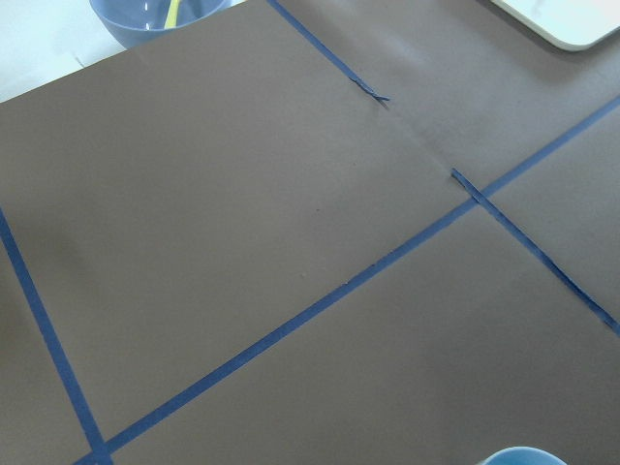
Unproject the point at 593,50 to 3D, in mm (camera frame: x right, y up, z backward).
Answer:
(354, 231, -561)

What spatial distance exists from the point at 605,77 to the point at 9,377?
69.5cm

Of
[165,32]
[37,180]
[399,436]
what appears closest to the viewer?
[399,436]

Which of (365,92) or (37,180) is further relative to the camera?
(365,92)

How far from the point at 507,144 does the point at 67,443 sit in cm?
49.3

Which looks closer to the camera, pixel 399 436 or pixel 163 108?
pixel 399 436

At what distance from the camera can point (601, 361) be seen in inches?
14.69

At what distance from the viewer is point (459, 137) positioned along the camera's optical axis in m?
0.490

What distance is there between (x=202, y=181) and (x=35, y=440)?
0.260m

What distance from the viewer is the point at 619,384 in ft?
1.194

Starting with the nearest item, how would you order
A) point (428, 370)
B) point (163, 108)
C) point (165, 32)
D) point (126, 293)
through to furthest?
1. point (428, 370)
2. point (126, 293)
3. point (163, 108)
4. point (165, 32)

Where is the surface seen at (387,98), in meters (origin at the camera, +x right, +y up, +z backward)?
(0.089, 0.157, -0.516)

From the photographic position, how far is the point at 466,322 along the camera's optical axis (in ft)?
1.274

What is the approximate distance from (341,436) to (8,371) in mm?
273

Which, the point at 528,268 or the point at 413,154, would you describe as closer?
the point at 528,268

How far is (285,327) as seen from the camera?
384mm

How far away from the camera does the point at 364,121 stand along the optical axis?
1.639ft

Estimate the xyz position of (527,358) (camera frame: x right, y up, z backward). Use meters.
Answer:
(0.180, -0.103, -0.374)

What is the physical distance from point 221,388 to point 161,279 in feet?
0.372

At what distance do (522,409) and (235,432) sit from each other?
0.225m

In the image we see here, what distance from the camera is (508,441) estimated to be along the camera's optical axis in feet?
1.125

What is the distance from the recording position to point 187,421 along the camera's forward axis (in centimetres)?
34.7

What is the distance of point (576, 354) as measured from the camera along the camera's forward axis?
1.233 ft
